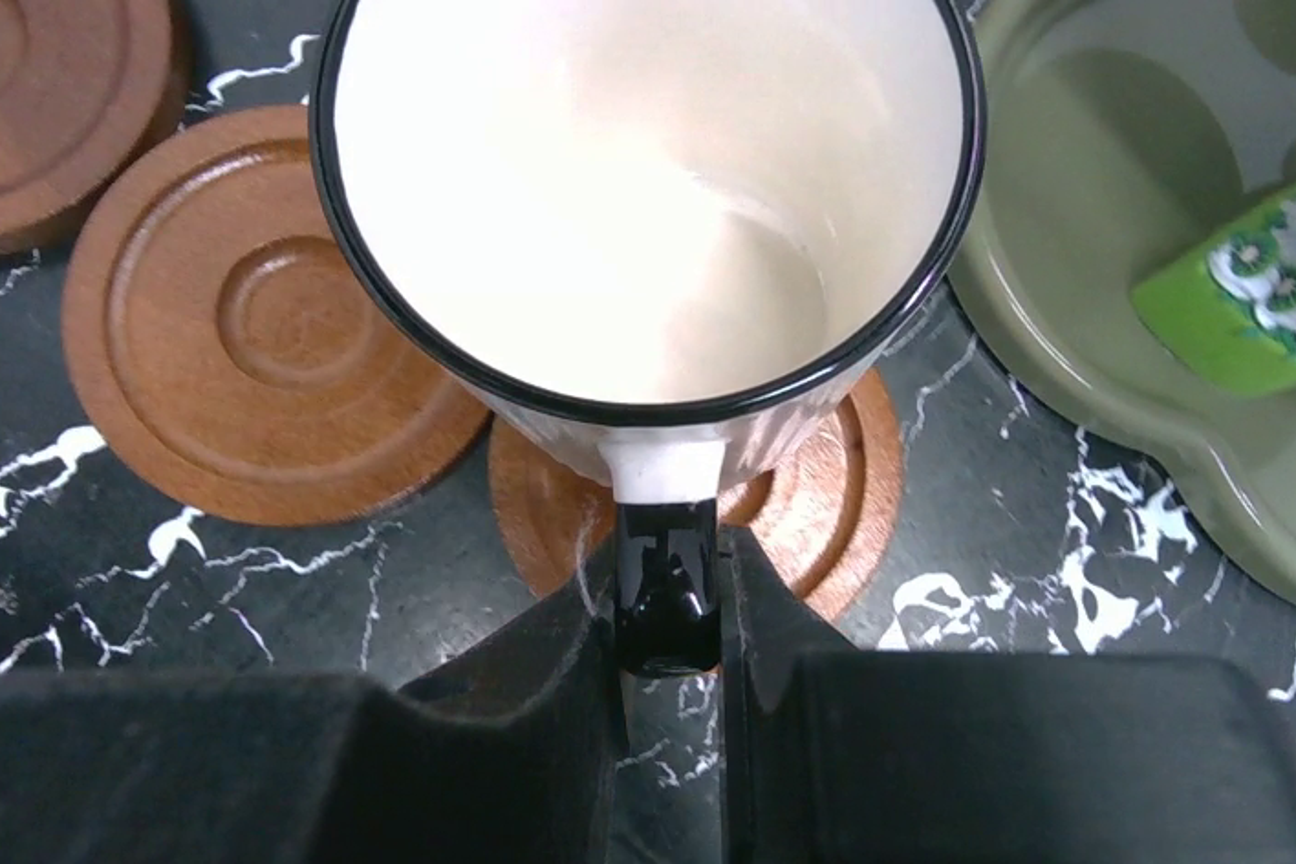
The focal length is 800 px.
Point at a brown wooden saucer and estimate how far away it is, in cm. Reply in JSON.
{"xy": [264, 398], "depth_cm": 19.9}
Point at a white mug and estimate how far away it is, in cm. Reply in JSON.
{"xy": [652, 187], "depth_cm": 13.4}
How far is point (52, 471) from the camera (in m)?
0.199
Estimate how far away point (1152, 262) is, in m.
0.242
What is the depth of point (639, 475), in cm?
10.2
